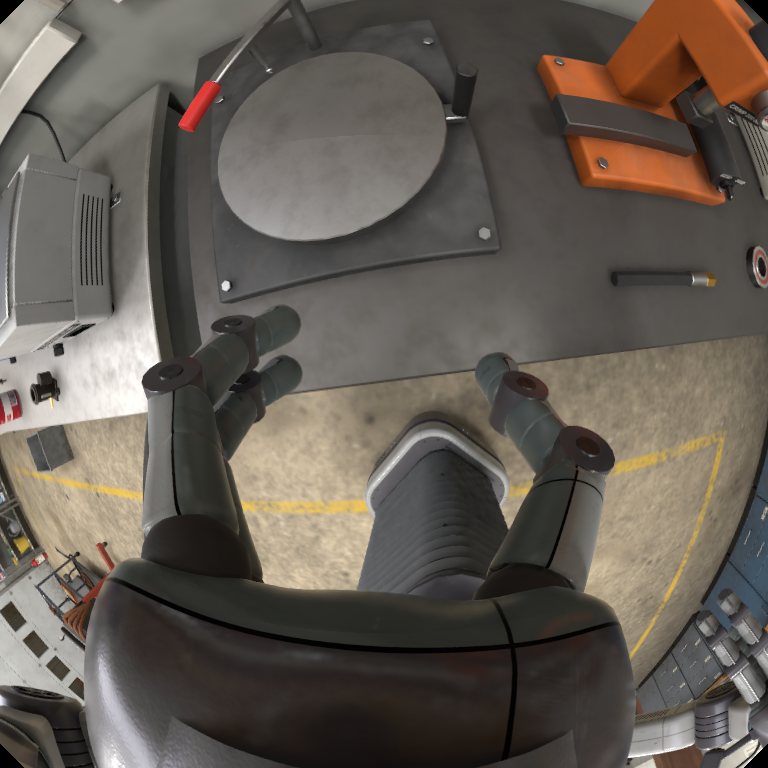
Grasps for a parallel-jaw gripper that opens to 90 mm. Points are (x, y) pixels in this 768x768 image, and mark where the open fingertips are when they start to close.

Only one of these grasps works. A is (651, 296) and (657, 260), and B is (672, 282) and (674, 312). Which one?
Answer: A

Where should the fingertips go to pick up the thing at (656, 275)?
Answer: [[664, 264], [668, 293]]

